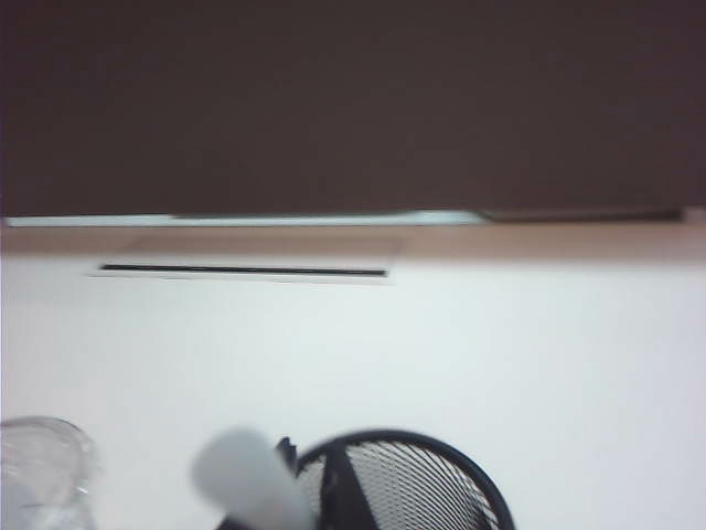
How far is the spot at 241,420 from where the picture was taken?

360 mm

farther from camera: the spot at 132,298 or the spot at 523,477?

The spot at 132,298

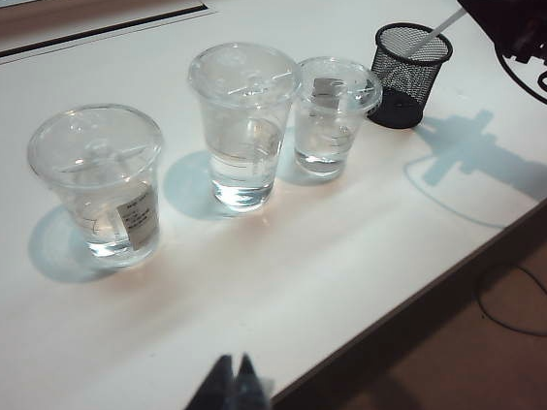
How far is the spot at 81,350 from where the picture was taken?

354 mm

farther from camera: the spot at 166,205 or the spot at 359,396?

The spot at 359,396

